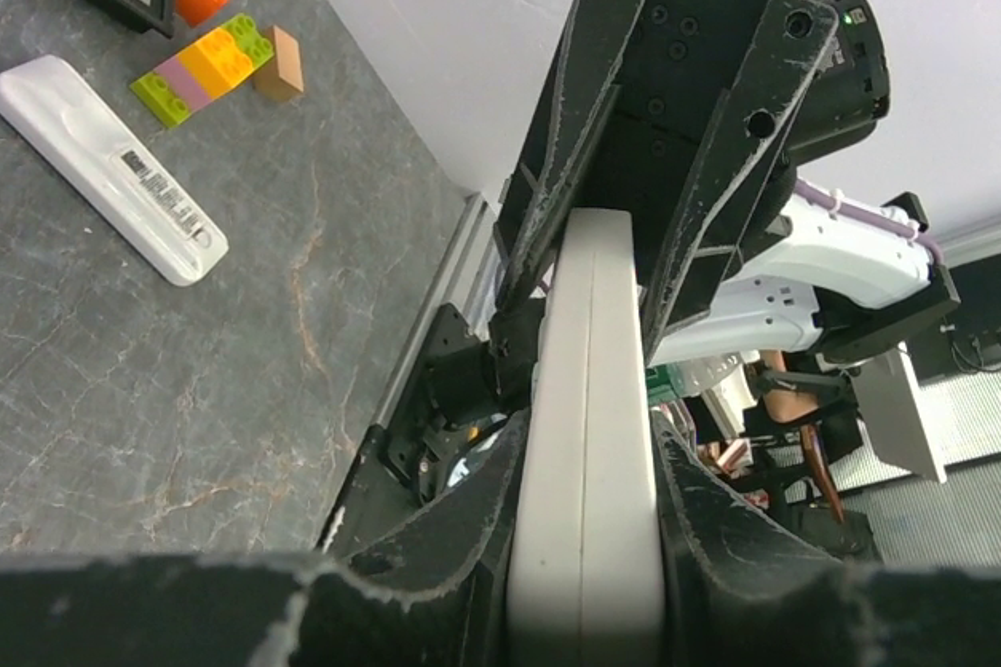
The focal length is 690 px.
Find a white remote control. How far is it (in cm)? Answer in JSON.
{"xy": [39, 93], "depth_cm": 34.4}
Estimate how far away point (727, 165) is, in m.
0.190
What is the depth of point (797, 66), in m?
0.199
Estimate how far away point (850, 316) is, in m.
0.532
